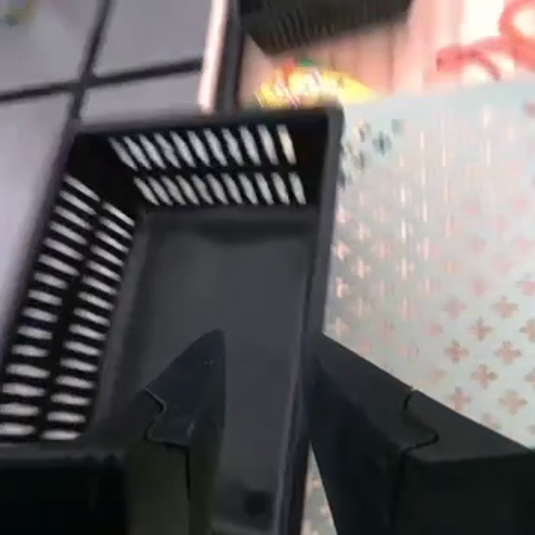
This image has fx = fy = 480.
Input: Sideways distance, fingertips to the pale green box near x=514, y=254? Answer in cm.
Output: 9.4 cm to the right.
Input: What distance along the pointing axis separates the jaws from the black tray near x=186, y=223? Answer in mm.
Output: About 121 mm.
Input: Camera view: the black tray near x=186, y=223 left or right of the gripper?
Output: Left.
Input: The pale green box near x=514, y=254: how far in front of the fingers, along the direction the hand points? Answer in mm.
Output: About 65 mm.
